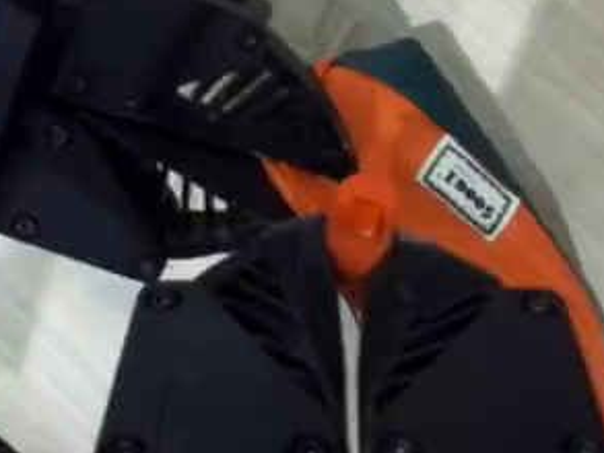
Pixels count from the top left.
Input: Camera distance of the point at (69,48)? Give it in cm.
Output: 19.3 cm
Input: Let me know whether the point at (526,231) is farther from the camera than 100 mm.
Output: Yes
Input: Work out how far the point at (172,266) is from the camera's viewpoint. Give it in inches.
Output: 15.3 in
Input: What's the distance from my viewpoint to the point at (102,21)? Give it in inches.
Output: 7.5 in
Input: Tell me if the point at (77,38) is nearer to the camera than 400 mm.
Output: Yes
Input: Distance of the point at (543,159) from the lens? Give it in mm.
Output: 315 mm
